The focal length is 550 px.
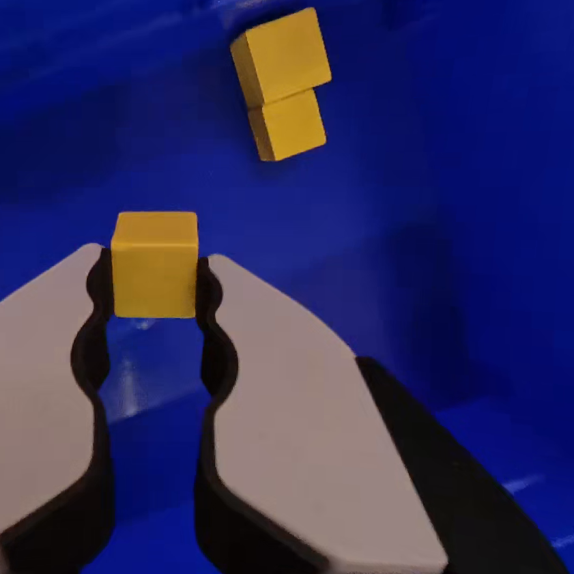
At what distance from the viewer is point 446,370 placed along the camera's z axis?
27.5 centimetres

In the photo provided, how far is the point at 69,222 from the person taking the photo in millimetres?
204

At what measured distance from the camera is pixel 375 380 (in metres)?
0.096

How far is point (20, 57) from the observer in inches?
5.31

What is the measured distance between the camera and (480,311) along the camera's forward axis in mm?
258

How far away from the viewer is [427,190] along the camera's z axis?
0.249 metres

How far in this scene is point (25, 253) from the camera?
0.201 meters

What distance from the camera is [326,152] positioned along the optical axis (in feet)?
0.760
